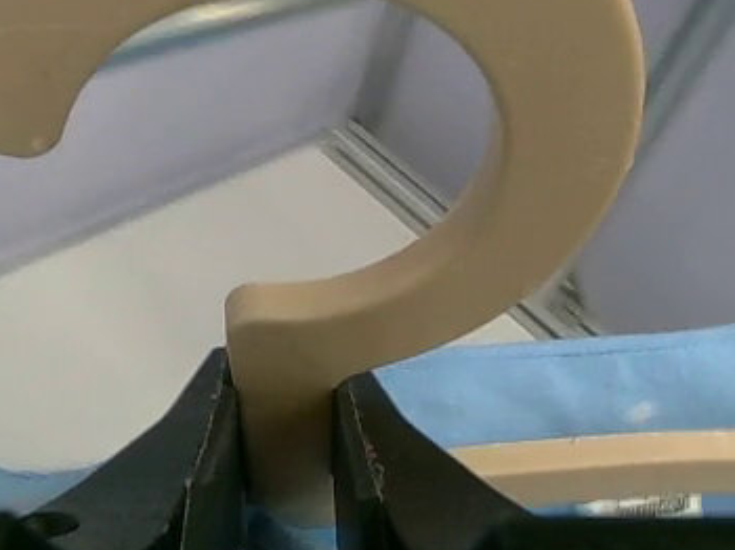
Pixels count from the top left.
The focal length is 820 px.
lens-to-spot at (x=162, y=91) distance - 790 mm
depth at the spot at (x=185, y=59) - 785 mm
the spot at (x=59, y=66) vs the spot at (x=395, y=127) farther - the spot at (x=395, y=127)
